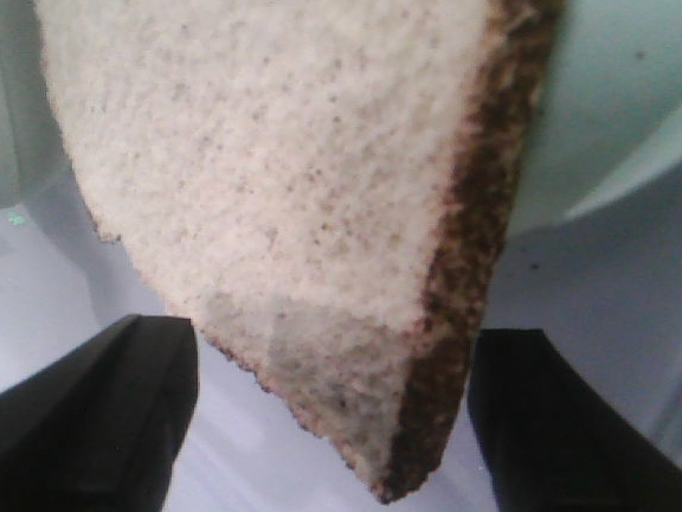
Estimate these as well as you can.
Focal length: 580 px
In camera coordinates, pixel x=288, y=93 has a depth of 0.11 metres.
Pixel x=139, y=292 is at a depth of 0.27 metres.
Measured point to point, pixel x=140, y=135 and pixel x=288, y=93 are 0.06 metres apart.
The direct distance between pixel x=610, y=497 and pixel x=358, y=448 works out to 0.06 metres.
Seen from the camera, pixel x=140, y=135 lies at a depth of 0.15 metres.
